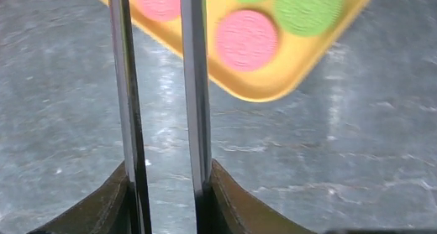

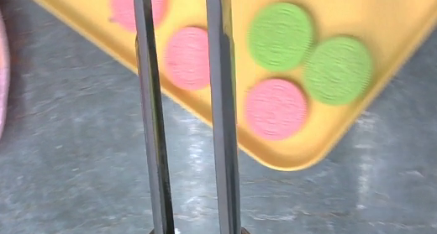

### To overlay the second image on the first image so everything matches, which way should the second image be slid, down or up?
up

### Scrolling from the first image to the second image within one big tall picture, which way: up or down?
up

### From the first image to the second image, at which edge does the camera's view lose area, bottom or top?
bottom

